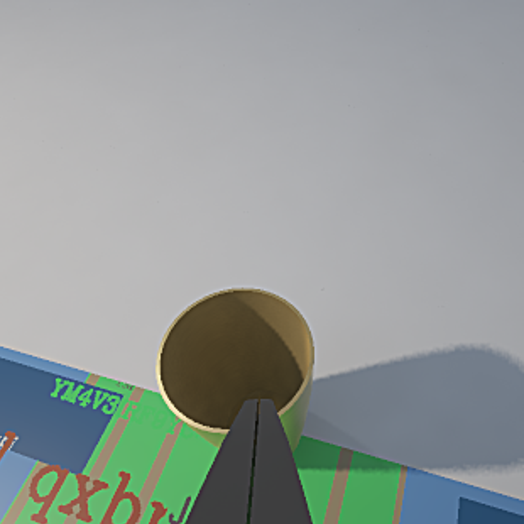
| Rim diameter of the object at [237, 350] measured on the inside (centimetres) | 5.5 |
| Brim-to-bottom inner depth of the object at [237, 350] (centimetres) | 8.3 |
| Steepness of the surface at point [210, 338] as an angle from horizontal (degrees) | 85 |
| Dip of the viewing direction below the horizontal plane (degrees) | 51 |
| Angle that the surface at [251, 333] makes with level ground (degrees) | 85 |
